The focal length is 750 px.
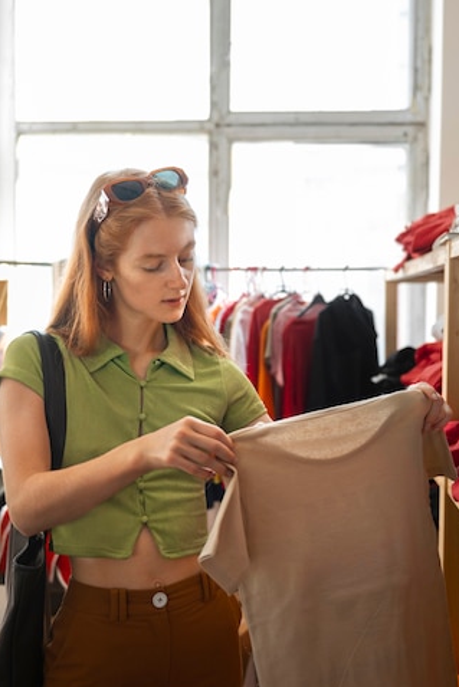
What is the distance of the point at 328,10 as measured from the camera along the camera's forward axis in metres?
4.07

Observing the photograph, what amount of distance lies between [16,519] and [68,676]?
293 mm

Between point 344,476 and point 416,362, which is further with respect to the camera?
point 416,362

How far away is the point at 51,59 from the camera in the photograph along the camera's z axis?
417cm

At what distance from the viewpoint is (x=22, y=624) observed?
1298mm

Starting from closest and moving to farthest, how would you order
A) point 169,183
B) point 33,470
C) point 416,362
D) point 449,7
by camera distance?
point 33,470
point 169,183
point 416,362
point 449,7

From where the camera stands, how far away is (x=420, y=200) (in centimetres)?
410

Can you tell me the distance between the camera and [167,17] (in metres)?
4.12

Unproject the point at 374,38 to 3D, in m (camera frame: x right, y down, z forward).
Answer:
(0.79, -1.67, 4.11)

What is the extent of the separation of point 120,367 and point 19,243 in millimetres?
3020

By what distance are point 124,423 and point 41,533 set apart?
0.80ft

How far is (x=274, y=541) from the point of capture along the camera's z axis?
1277mm

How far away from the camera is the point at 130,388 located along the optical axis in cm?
140

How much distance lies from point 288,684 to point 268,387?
220 cm

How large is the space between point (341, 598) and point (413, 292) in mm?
3072

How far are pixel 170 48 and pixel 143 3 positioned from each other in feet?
0.90

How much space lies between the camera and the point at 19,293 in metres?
4.06

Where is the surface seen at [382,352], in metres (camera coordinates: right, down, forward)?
(0.82, 0.05, 4.04)

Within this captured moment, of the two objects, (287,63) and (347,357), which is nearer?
(347,357)

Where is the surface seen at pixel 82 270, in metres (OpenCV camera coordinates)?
(-0.28, -0.14, 1.44)

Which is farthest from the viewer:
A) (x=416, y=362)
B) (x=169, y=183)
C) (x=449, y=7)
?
(x=449, y=7)

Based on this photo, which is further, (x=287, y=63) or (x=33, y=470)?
(x=287, y=63)

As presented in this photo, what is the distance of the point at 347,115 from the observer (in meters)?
4.10
